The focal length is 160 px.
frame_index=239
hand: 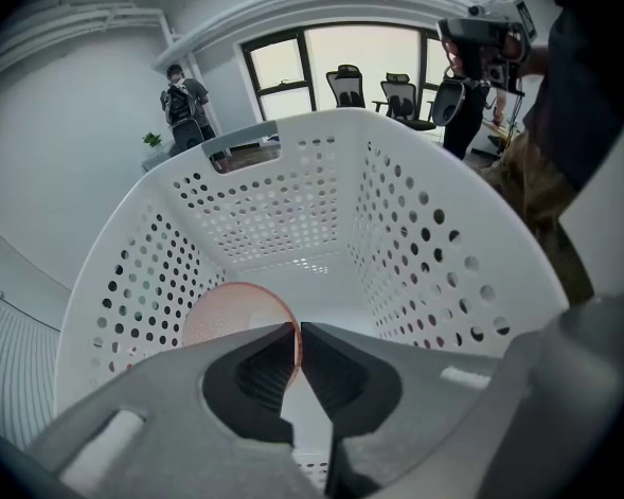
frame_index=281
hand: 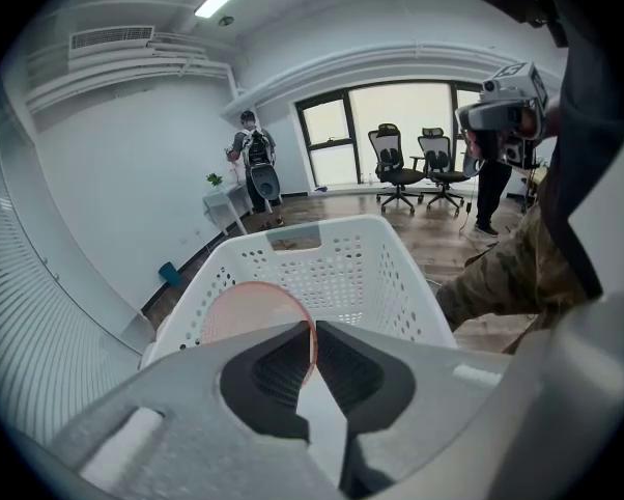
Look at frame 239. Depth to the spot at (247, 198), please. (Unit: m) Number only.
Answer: 0.194
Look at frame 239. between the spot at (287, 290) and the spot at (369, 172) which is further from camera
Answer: spot at (287, 290)
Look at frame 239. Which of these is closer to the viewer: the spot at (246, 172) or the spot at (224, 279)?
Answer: spot at (246, 172)
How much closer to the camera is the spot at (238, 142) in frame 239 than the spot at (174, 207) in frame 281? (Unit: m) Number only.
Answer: 1.583
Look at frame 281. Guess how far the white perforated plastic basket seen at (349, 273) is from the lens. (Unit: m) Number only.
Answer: 0.266
